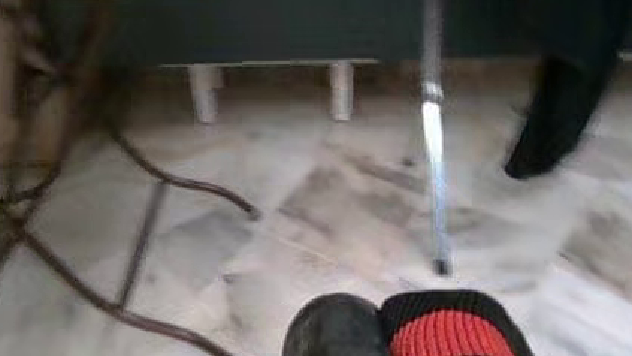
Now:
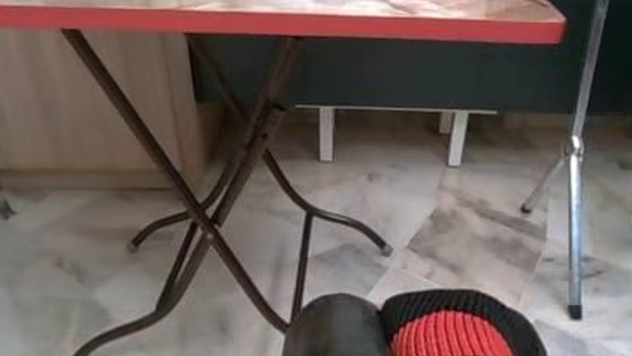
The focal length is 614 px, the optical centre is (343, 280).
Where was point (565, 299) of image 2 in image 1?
[432, 255]
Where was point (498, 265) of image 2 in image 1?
[371, 223]
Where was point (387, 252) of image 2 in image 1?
[256, 216]
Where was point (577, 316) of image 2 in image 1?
[443, 271]
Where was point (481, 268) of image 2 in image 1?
[354, 228]
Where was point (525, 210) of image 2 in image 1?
[409, 163]
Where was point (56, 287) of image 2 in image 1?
out of view
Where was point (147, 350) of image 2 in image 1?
out of view
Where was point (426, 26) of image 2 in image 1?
out of view
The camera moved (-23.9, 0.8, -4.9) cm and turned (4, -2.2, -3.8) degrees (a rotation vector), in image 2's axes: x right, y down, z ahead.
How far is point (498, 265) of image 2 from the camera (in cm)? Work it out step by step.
Same point in image 1: (371, 223)
Lens distortion: small
Corrected for the turn = (371, 223) rotated by (-4, 2.2, 3.8) degrees = (397, 269)
Disparity in x = 397 - 498 = -101 px
Pixels from centre = 397 - 343 = 54 px
Depth = (focal length * move right - pixels from centre * move ahead) / disparity = (614 * (-23.9) - 54 * (-4.9)) / (-101) = (-14674.6 - (-264.6)) / (-101) = -14410 / (-101) = 142.7 cm
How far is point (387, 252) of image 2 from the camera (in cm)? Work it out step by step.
Same point in image 1: (256, 216)
Lens distortion: small
Corrected for the turn = (256, 216) rotated by (-4, 2.2, 3.8) degrees = (283, 254)
Disparity in x = 283 - 387 = -104 px
Pixels from centre = 283 - 343 = -60 px
Depth = (focal length * move right - pixels from centre * move ahead) / disparity = (614 * (-23.9) - (-60) * (-4.9)) / (-104) = (-14674.6 - 294) / (-104) = -14968.6 / (-104) = 143.9 cm
